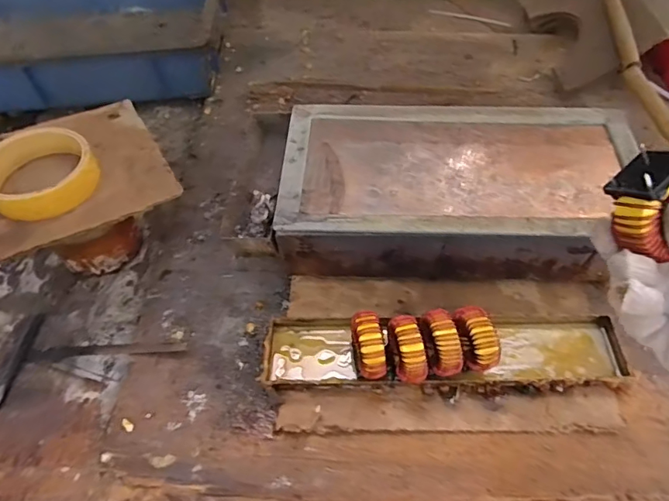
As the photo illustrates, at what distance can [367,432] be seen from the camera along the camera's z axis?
37.6cm

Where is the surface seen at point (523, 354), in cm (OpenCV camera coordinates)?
(16.6, 9.1, 40.5)

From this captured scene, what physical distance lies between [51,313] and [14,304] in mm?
42

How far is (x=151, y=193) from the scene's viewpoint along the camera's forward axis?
1.363 ft

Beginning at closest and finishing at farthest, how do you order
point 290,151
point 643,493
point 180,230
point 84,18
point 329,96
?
1. point 643,493
2. point 290,151
3. point 180,230
4. point 329,96
5. point 84,18

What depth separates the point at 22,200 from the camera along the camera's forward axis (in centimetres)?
39.6

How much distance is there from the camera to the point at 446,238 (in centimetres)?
39.2

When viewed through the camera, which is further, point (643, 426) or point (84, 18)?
point (84, 18)

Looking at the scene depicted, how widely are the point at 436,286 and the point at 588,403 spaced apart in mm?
162

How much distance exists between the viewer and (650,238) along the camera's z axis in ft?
0.730

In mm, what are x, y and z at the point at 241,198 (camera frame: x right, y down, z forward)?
(-85, -48, 443)

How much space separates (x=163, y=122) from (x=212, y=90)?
7.9 centimetres

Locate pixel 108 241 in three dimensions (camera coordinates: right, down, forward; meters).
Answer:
(-0.227, -0.009, 0.496)

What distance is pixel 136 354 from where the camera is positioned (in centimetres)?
43.5

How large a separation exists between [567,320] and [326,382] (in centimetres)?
21.9

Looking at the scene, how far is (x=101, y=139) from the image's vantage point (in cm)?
46.5

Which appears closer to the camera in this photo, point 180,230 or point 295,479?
point 295,479

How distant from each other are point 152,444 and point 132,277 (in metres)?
0.189

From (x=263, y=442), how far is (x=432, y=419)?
5.35 inches

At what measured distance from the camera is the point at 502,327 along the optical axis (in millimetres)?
413

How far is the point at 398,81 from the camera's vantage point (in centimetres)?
65.8

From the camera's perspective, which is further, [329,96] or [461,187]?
[329,96]

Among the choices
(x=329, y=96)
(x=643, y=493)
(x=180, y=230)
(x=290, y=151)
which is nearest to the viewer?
(x=643, y=493)
